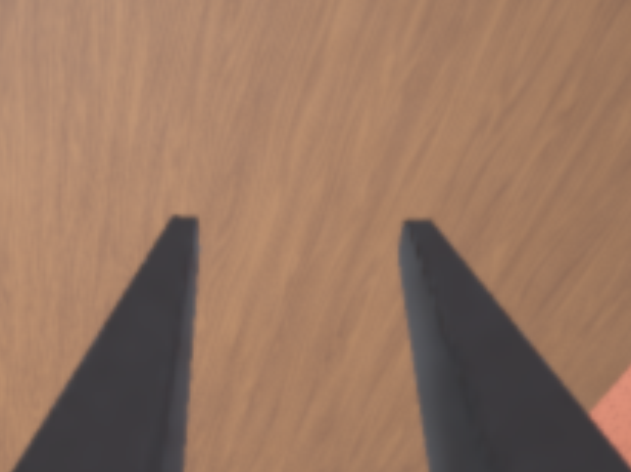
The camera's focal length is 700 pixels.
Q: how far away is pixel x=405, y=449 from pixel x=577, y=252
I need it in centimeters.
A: 32.2 cm.
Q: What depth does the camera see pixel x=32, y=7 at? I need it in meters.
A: 0.444 m.
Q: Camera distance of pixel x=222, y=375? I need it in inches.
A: 28.8 in.
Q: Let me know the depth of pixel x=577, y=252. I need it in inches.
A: 24.5 in.
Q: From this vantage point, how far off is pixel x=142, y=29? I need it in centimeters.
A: 46.0 cm.
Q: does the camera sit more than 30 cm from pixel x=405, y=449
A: Yes.
